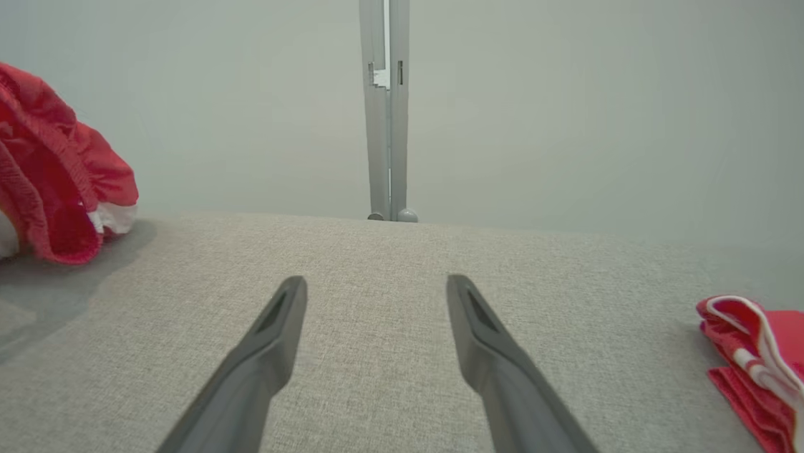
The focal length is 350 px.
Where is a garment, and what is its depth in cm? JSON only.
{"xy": [13, 165], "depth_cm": 26.8}
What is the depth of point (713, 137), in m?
0.51
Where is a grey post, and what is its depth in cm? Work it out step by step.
Location: (379, 107)
Opposite edges: (365, 112), (408, 110)
Size in the image = √((408 − 365)² + (112 − 110)²) = 43 px
True size ≈ 7.5 cm
Distance from the camera = focal length × true size / size in the image = 350 × 7.5 / 43 = 61.0 cm
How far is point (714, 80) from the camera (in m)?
0.48
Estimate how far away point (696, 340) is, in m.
0.21
